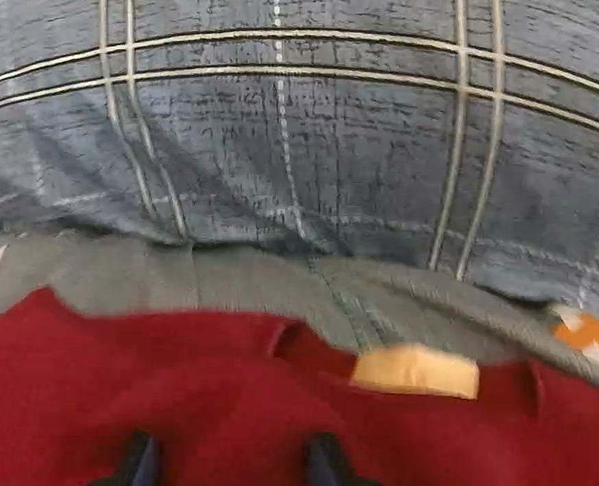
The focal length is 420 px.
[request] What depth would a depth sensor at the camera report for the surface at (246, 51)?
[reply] 0.177 m
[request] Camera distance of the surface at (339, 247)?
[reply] 0.237 m
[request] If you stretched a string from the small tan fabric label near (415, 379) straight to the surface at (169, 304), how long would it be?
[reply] 0.140 m
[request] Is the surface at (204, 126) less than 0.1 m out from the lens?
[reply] Nope
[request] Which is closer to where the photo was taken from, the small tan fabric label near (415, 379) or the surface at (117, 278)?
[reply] The small tan fabric label near (415, 379)
